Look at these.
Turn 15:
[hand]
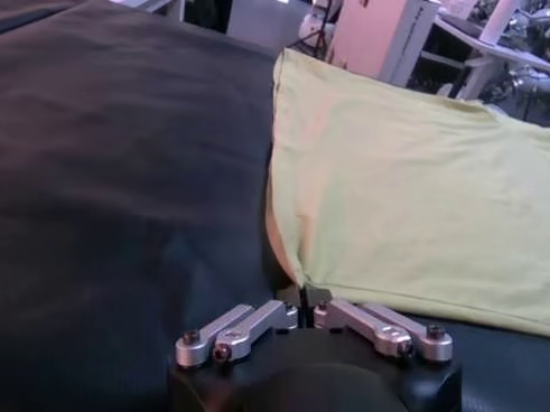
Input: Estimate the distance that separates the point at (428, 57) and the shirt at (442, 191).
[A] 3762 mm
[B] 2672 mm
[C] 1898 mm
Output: [A] 3762 mm
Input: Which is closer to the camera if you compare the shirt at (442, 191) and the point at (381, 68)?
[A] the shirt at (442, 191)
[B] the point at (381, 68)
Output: [A] the shirt at (442, 191)
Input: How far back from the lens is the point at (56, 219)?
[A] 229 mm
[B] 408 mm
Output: [A] 229 mm
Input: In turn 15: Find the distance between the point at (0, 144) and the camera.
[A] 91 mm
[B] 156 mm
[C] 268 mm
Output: [C] 268 mm
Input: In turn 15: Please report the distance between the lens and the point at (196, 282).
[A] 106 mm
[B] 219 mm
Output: [B] 219 mm
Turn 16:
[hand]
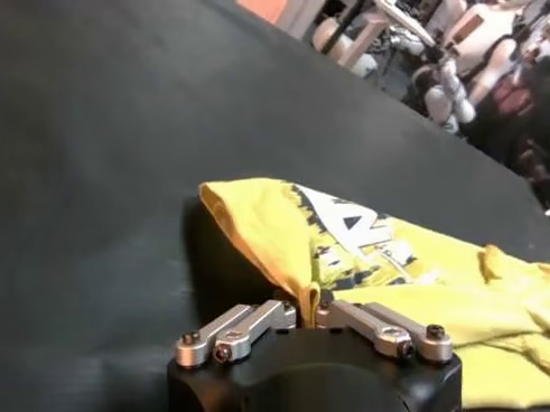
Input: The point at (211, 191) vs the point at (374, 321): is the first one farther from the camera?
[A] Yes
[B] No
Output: [A] Yes
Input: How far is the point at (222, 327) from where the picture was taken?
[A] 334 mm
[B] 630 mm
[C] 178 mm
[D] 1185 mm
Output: [C] 178 mm
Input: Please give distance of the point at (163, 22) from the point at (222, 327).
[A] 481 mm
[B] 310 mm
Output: [B] 310 mm
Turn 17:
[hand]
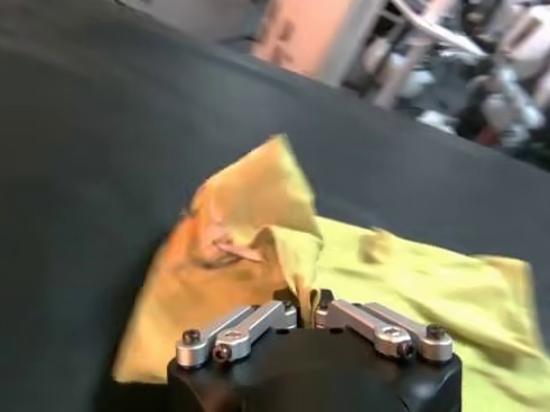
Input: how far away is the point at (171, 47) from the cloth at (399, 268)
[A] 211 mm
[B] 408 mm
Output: [B] 408 mm
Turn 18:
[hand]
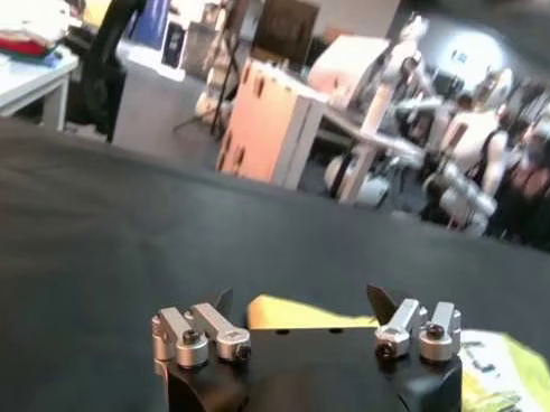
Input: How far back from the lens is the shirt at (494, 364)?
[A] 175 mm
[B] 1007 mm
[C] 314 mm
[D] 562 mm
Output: [C] 314 mm
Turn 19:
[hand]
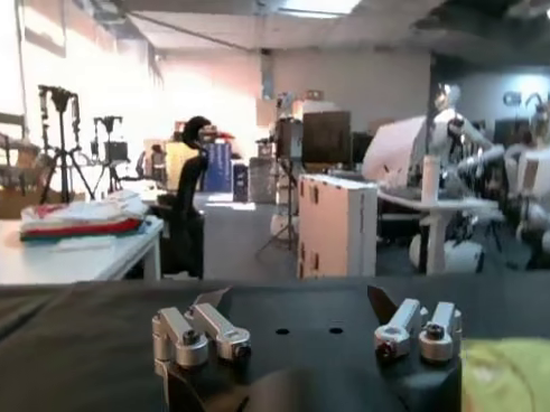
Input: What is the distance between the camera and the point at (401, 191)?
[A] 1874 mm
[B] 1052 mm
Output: [A] 1874 mm
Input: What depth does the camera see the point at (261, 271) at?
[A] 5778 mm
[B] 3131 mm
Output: [B] 3131 mm
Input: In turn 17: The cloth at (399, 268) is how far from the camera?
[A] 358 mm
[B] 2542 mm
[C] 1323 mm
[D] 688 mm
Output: [A] 358 mm
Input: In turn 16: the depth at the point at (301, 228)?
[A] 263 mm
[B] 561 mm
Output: [A] 263 mm
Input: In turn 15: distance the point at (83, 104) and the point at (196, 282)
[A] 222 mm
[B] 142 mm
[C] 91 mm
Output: [A] 222 mm
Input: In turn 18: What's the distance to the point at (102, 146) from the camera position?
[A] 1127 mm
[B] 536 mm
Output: [B] 536 mm
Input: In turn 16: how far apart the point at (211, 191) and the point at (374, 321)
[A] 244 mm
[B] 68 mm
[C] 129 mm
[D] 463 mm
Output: [C] 129 mm
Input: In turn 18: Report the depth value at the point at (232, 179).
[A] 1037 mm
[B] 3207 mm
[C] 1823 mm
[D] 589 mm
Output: [D] 589 mm
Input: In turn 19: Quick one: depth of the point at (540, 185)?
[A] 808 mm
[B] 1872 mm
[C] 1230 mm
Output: [B] 1872 mm
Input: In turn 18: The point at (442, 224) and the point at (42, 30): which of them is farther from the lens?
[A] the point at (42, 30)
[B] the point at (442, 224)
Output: [B] the point at (442, 224)
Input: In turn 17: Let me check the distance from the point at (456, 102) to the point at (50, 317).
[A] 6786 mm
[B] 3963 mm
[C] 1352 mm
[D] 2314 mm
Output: [B] 3963 mm
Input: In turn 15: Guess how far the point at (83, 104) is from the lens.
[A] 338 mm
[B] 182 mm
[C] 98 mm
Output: [A] 338 mm
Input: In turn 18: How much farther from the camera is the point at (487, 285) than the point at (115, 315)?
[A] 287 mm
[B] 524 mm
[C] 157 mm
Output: [A] 287 mm
